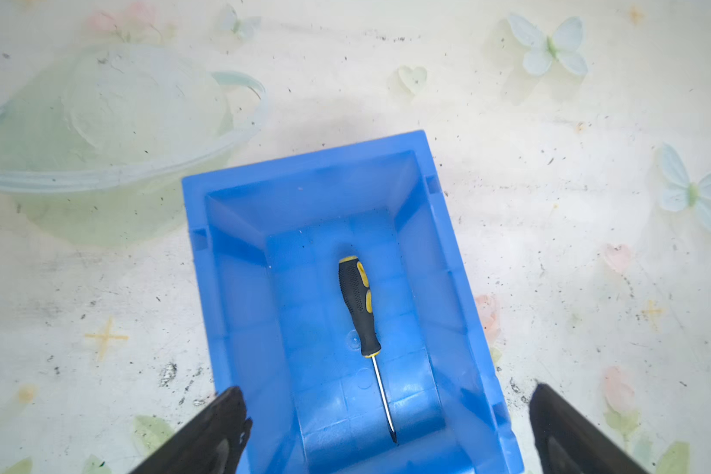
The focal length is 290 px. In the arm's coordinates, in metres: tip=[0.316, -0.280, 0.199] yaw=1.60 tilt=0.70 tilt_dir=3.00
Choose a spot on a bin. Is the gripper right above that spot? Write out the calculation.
Bin: at (235, 303)
Spot straight below the gripper: (361, 346)
Gap right in the image ≈ -0.082 m
Gap up in the image ≈ 0.033 m
Image right, in the arm's axes = (cos(yaw), sin(yaw)) = (cos(1.60), sin(1.60)) = (-0.029, 1.000)
Image up, in the arm's axes = (-sin(yaw), cos(yaw)) = (-1.000, -0.029)
Move = gap right * image right + gap up * image up = -0.082 * (-0.029, 1.000) + 0.033 * (-1.000, -0.029) = (-0.031, -0.083) m
Goal = tip + move = (0.316, -0.280) + (-0.031, -0.083) = (0.285, -0.363) m
Distance to move = sqrt((-0.031)^2 + (-0.083)^2) = 0.089 m
Lined up (within 0.02 m)? 0.089 >= 0.02, so no
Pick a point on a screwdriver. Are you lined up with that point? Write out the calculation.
Screwdriver: at (360, 311)
Spot straight below the gripper: (361, 346)
Gap right in the image ≈ -0.001 m
Gap up in the image ≈ 0.028 m
Image right, in the arm's axes = (cos(yaw), sin(yaw)) = (cos(1.60), sin(1.60)) = (-0.029, 1.000)
Image up, in the arm's axes = (-sin(yaw), cos(yaw)) = (-1.000, -0.029)
Move = gap right * image right + gap up * image up = -0.001 * (-0.029, 1.000) + 0.028 * (-1.000, -0.029) = (-0.028, -0.002) m
Goal = tip + move = (0.316, -0.280) + (-0.028, -0.002) = (0.288, -0.282) m
Distance to move = sqrt((-0.028)^2 + (-0.002)^2) = 0.028 m
Lined up (within 0.02 m)? 0.028 >= 0.02, so no
